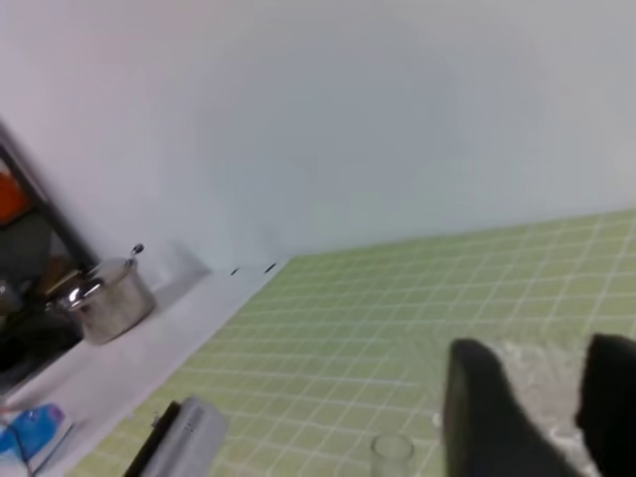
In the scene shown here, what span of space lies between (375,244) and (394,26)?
1.338 feet

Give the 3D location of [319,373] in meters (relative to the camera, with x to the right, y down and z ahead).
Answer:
(0.016, 0.158, 0.816)

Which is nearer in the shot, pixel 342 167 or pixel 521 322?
pixel 521 322

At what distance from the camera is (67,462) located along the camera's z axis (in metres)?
0.963

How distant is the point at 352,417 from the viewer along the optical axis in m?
0.689

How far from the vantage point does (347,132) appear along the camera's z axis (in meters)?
1.025

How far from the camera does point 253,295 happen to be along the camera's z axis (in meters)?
1.218

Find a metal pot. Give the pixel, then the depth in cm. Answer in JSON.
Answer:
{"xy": [104, 299], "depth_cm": 144.0}

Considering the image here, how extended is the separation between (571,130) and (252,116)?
57.7 cm

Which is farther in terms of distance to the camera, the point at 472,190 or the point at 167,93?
the point at 167,93

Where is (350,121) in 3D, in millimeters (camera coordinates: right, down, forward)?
(71, -224, 1009)

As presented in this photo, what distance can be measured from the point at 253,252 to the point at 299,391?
0.644 meters

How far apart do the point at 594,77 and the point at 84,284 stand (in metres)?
1.173

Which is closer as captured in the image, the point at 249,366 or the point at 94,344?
the point at 249,366

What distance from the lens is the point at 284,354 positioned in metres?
0.918

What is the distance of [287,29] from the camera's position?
975 mm

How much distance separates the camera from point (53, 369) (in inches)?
57.86

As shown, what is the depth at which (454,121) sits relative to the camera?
2.927ft
